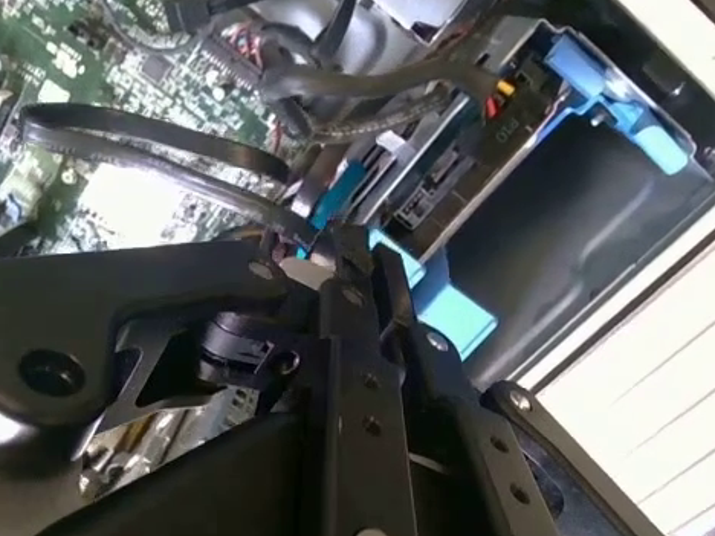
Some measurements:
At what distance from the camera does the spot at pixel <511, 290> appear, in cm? around 23.5 centimetres
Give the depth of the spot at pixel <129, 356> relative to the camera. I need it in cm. around 9.0 centimetres
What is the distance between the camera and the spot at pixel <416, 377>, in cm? around 11.2 centimetres
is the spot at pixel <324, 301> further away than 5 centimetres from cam yes
